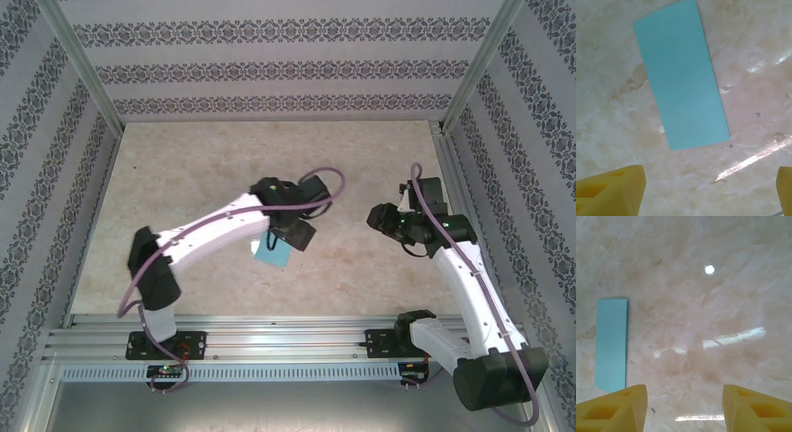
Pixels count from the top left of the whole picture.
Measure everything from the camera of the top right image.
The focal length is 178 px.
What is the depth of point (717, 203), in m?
0.272
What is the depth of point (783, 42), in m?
0.219
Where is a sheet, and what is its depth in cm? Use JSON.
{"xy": [681, 76], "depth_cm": 24.6}
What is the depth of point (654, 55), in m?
0.247
